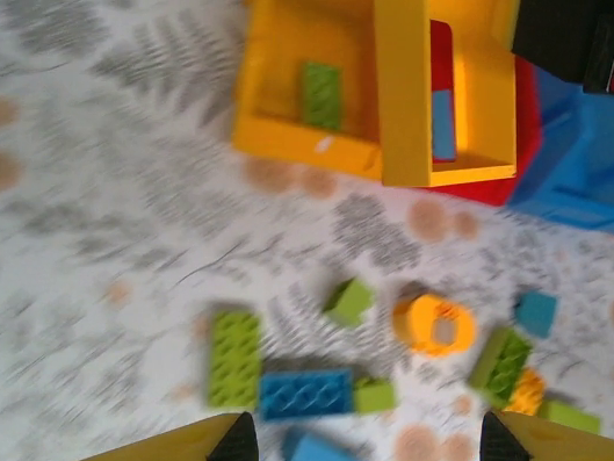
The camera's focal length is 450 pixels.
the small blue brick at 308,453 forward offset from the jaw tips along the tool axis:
14.2 cm
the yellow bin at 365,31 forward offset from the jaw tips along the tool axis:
39.6 cm
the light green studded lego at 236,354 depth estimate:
29.8 cm
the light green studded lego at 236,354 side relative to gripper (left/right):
left
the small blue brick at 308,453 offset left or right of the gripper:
left 3.6 cm
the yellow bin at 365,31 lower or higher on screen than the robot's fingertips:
higher
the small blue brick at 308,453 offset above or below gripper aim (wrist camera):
down 16.6 cm
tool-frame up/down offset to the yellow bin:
up 8.7 cm
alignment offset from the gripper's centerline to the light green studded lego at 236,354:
left 8.4 cm and down 11.0 cm
